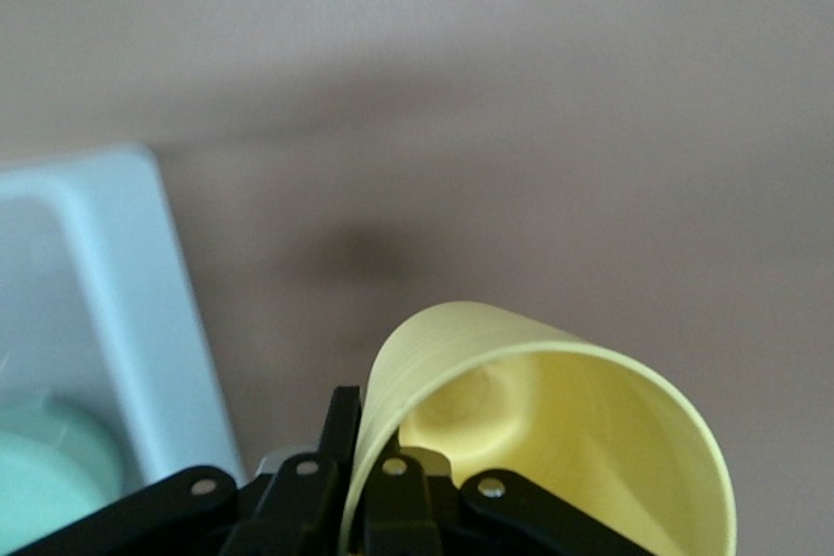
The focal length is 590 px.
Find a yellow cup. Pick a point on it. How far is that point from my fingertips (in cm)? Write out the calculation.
Where the fingertips would meet: pixel (365, 421), depth ≈ 16.4 cm
Yellow cup: pixel (476, 383), depth ≈ 19.2 cm
Ahead = object depth − fingertip depth = 19.2 − 16.4 = 2.8 cm
Right of the fingertips ≈ 3.5 cm
Down from the fingertips ≈ -0.2 cm
Distance = √(ahead² + right² + down²) = √(2.8² + 3.5² + (-0.2)²) = 4.5 cm
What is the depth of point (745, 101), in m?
0.31
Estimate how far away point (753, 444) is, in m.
0.38
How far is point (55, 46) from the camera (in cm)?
27.7
